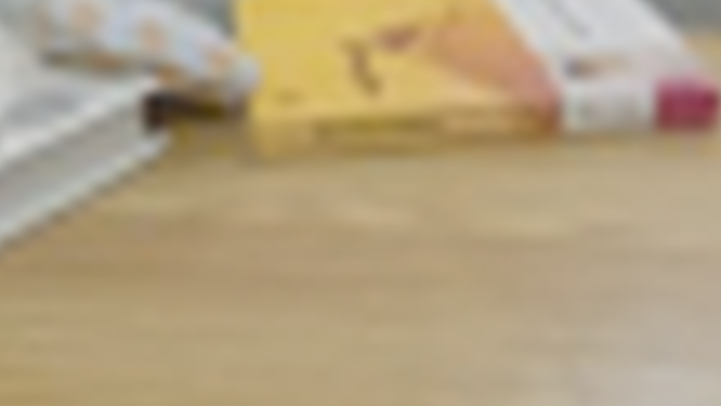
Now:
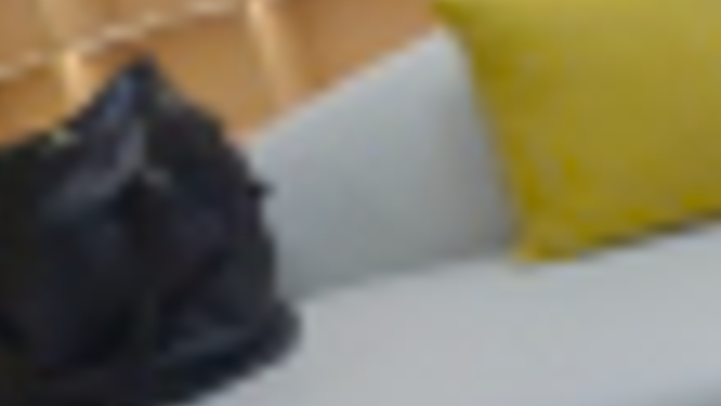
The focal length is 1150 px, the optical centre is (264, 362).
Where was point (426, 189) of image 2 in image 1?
out of view
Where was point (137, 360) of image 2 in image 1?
out of view
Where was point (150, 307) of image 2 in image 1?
out of view
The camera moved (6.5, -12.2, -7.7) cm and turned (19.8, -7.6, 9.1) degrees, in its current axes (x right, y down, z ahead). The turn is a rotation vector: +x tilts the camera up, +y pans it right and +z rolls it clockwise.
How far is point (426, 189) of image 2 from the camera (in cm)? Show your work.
In image 1: out of view, so can't triangulate
Depth ~ 147.4 cm
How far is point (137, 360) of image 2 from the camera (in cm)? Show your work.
In image 1: out of view, so can't triangulate
Depth ~ 120.0 cm
